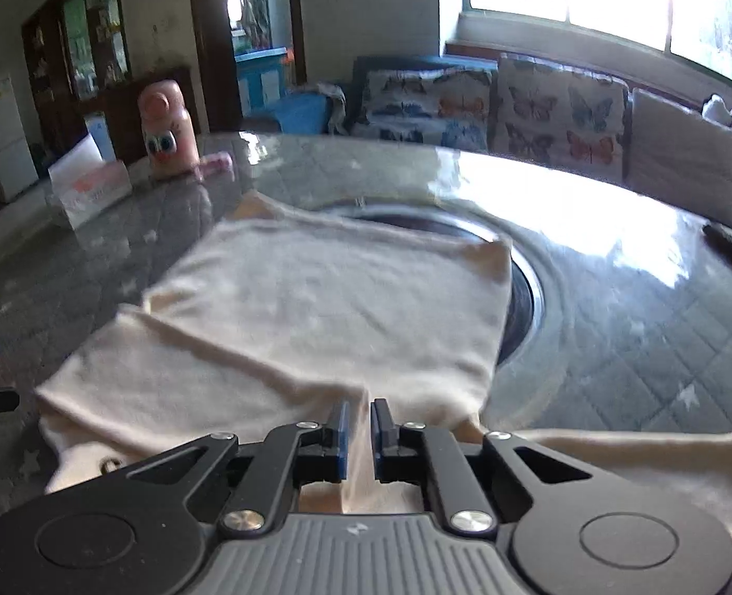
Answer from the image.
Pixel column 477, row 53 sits 174.9 centimetres from the camera.
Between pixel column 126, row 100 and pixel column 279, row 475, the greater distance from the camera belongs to pixel column 126, row 100.
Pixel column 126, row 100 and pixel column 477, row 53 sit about 248.5 centimetres from each other.
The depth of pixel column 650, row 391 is 21.6 centimetres.
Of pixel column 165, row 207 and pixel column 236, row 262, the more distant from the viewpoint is pixel column 165, row 207.
